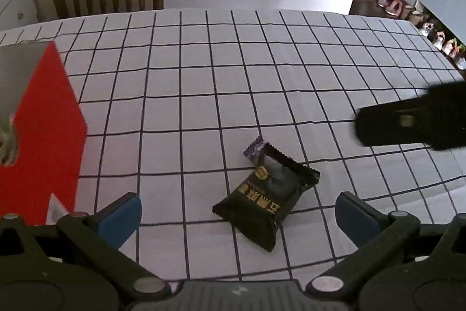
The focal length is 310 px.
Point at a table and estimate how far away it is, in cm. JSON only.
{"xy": [323, 78], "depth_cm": 35.4}
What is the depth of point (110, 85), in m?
0.318
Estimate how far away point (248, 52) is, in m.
0.373
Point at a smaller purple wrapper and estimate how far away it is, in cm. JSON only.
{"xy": [255, 147], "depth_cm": 26.3}
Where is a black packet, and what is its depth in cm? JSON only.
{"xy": [266, 197], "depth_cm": 22.1}
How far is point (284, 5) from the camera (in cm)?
113.8
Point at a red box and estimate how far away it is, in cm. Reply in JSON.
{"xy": [38, 136], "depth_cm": 17.2}
